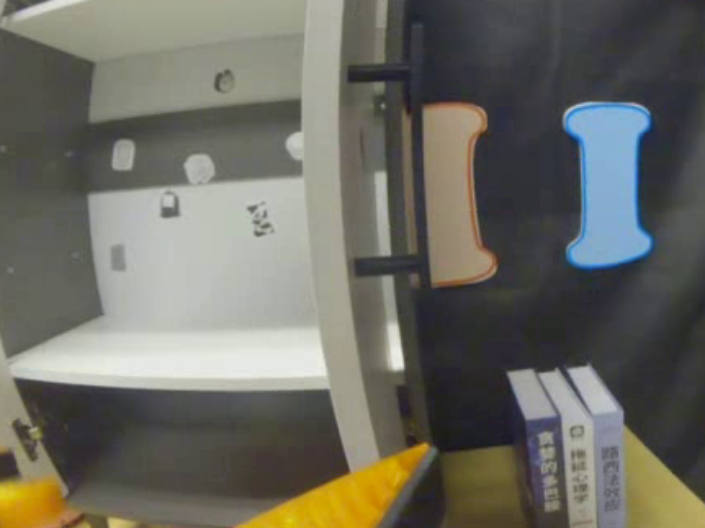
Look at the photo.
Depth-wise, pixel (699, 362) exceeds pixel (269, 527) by 639 millimetres.
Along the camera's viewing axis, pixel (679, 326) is 745 millimetres out.
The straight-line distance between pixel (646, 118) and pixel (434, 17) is 388 millimetres.
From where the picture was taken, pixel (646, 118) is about 697 millimetres away.
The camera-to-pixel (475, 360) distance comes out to 805 millimetres.
